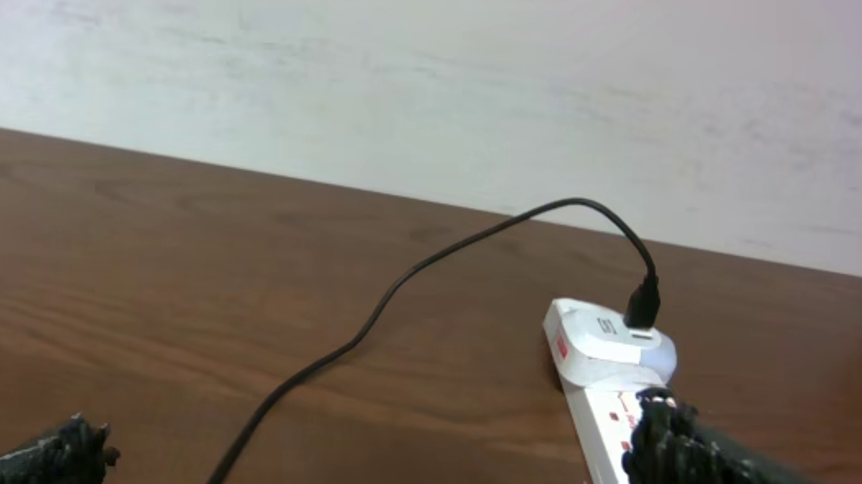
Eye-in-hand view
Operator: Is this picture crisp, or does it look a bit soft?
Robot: It looks a bit soft, with fine details somewhat blurred.
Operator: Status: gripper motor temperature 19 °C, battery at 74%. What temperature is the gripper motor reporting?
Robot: The gripper motor is reporting 19 °C.
Operator: Is the socket at (x=603, y=402) positioned to the left or right of the gripper in this frame?
Robot: right
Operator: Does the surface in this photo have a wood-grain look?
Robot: Yes, the brown surface has a visible wood grain.
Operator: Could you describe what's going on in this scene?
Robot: A brown wood-grain surface sits in front of a pale wall. A white power strip with a white plug lies on it toward the right, and a black cable runs from the plug across the surface. Dark, rough-looking gripper tips poke in at the lower left and lower right.
